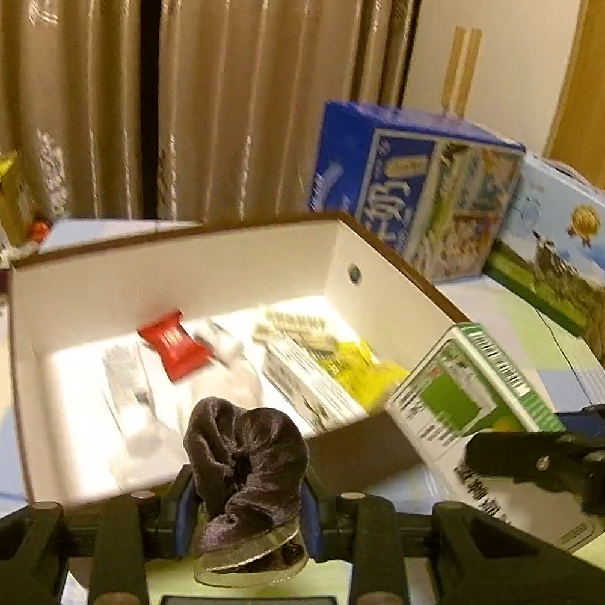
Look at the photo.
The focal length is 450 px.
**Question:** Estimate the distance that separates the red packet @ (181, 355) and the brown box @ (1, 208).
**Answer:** 773 mm

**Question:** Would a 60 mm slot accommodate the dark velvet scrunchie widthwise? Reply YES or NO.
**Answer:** YES

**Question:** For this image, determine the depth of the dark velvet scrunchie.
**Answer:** 141 mm

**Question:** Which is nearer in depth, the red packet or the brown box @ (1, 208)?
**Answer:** the red packet

